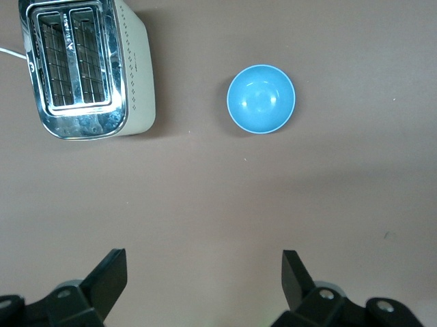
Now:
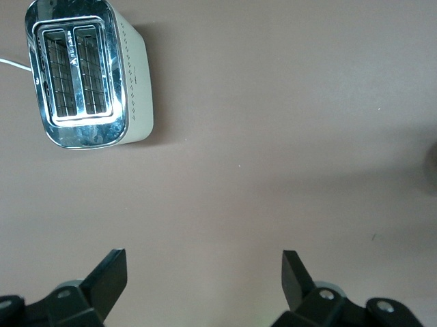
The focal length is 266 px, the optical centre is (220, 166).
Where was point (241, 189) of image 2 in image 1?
[247, 184]
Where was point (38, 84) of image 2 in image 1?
[33, 71]
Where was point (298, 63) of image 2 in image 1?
[307, 51]
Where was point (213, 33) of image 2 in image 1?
[218, 19]
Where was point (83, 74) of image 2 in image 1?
[80, 61]
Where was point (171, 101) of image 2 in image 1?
[173, 92]
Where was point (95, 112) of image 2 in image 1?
[94, 101]
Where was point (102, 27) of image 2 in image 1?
[100, 10]
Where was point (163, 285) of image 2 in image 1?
[166, 282]
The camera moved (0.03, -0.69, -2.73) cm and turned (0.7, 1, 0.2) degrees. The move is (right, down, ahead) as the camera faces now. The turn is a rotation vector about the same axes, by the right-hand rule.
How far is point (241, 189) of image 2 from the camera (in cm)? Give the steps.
Same point in image 1: (247, 184)
Lens distortion: small
Corrected for the turn = (247, 184) rotated by (-0.7, -1, -0.2) degrees = (242, 187)
Disparity in y = 187 − 189 = -2 px, too small to triangulate
Depth ≈ 63.3 cm
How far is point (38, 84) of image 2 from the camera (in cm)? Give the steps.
Same point in image 1: (33, 71)
Lens distortion: small
Corrected for the turn = (33, 71) rotated by (-0.7, -1, -0.2) degrees = (26, 74)
Disparity in x = 26 − 38 = -12 px
Pixels from centre = 26 − 220 = -194 px
Depth = (focal length × move right − pixels from centre × move ahead) / disparity = (266 × 0.03 − (-194) × (-2.73)) / (-12) = (7.98 − 529.62) / (-12) = -521.64 / (-12) = 43.5 cm
